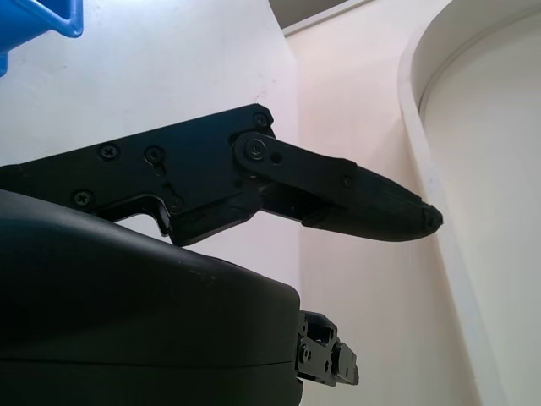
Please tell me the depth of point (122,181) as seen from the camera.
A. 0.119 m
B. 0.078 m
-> B.
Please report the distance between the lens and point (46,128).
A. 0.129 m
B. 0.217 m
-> B.
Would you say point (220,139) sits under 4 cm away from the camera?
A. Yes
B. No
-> B.
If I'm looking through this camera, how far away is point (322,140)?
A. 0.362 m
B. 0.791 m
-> B.
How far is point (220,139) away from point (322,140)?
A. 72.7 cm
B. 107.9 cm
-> A.
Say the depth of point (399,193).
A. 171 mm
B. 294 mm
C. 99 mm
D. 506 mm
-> C.
